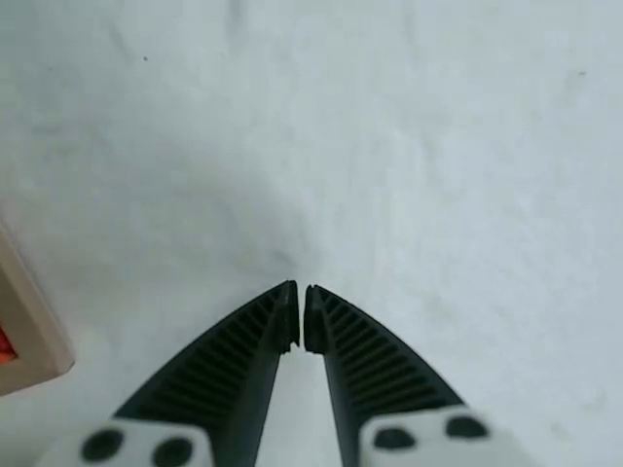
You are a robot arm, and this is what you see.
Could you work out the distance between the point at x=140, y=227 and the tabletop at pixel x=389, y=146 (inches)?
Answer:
3
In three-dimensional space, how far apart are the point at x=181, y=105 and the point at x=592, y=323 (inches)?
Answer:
6
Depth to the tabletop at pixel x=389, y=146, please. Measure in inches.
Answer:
5
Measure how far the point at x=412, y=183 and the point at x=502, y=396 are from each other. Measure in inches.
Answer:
4
